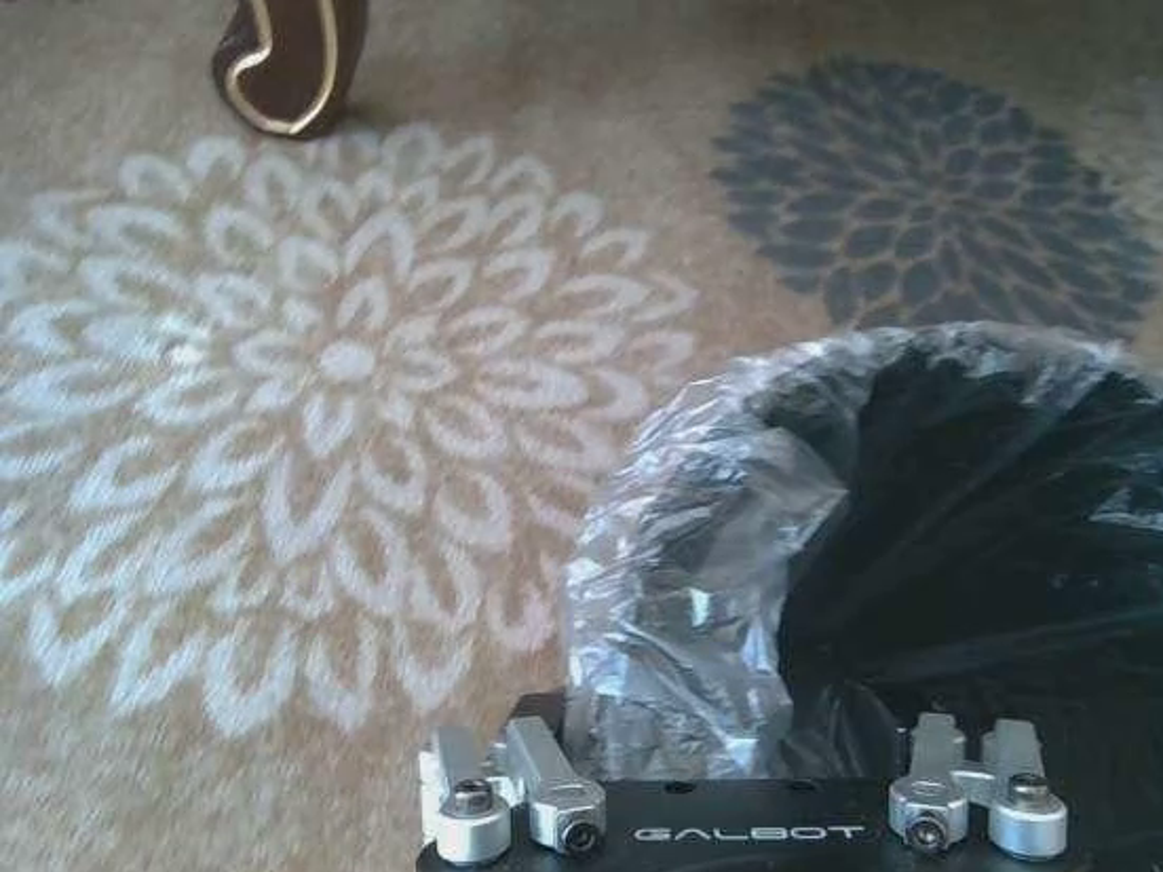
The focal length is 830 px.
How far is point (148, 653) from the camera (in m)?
0.391
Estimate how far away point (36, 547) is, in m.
0.405
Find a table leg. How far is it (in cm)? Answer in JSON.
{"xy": [283, 62], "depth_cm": 53.1}
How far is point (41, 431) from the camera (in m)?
0.435
